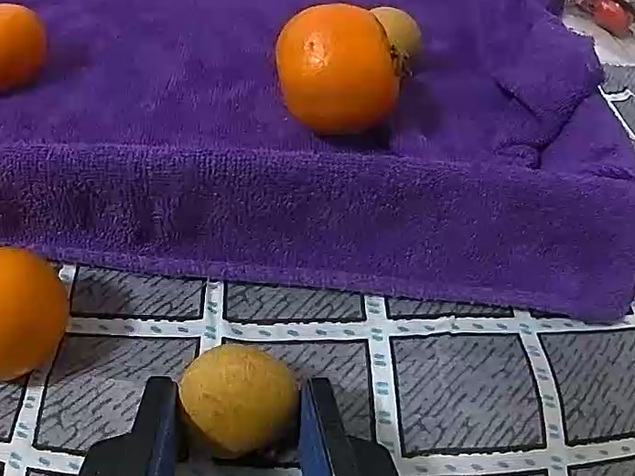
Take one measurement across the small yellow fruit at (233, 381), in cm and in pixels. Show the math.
Real span ≈ 2.2 cm
Endpoints: (219, 346), (259, 447)
Apparent span = √((259 - 219)² + (447 - 346)²) = 109 px
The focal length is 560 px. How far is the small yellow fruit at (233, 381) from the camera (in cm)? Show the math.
Distance = focal length × real span / apparent span = 560 × 2.2 / 109 = 11.3 cm
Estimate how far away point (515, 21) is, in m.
0.190
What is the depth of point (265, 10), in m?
0.240
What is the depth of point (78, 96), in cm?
20.0
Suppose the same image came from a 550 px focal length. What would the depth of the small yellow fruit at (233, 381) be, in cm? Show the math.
Distance = focal length × real span / apparent span = 550 × 2.2 / 109 = 11.1 cm
